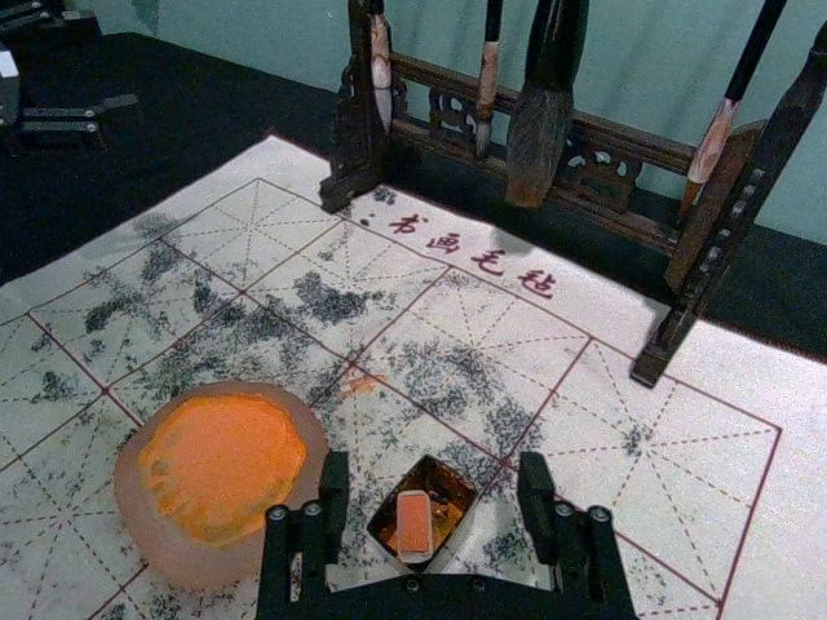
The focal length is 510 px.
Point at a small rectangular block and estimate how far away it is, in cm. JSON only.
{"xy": [414, 525], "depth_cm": 15.8}
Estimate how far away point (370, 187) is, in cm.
40.7
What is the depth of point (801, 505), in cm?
22.6
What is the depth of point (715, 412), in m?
0.259
